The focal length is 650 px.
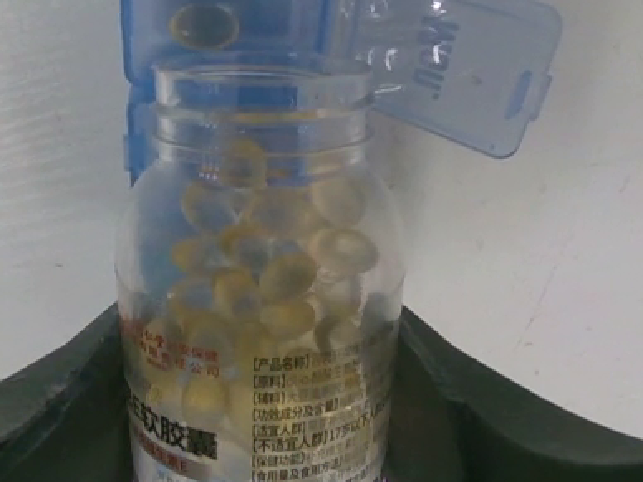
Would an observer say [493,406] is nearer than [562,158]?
Yes

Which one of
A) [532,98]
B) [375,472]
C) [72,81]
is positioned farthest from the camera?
[532,98]

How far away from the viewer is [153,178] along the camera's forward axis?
0.100 m

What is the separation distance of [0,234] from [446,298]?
13.4 centimetres

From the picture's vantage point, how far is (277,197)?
9.6 centimetres

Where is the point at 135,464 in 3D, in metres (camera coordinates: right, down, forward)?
(-0.034, 0.041, 0.115)

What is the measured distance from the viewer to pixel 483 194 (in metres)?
0.185

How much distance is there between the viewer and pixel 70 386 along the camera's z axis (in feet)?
0.290

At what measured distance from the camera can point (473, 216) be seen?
0.621 feet

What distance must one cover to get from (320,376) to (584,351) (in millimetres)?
170

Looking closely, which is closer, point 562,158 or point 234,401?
point 234,401

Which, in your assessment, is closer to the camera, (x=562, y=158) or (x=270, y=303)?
(x=270, y=303)

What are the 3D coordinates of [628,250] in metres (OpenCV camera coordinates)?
(0.096, 0.003, 0.210)

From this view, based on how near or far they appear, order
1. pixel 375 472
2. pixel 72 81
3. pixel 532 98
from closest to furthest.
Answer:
pixel 375 472
pixel 72 81
pixel 532 98

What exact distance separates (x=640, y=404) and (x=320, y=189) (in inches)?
8.98

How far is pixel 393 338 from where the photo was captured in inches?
4.61

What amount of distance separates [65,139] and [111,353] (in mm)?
67

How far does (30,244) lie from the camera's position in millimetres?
169

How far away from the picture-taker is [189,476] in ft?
0.338

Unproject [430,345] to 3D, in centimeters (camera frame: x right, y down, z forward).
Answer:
(1.8, 1.7, 11.0)

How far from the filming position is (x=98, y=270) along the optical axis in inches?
7.04

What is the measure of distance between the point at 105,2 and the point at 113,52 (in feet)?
0.037

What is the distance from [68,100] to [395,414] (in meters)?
0.100
